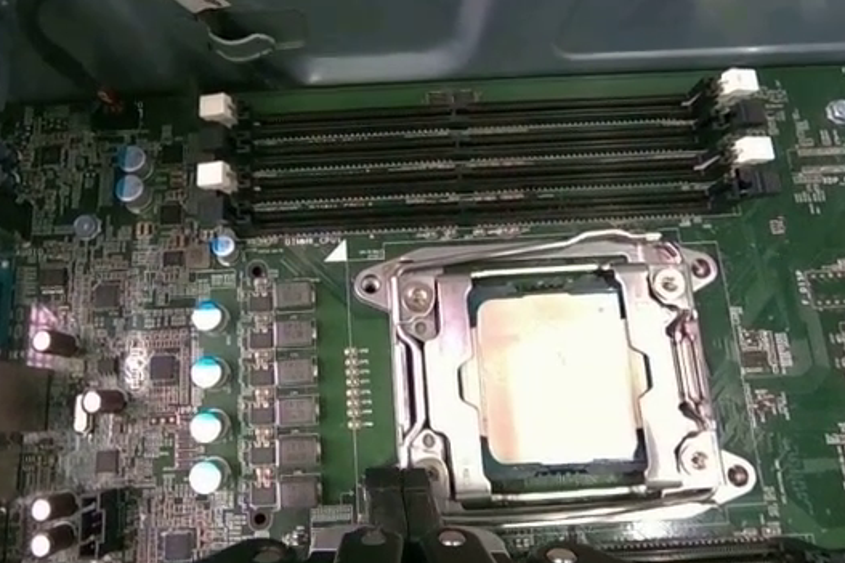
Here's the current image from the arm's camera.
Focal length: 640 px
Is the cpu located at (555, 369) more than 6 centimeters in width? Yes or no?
no
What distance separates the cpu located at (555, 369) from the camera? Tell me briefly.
It's roughly 16.6 centimeters from the lens.
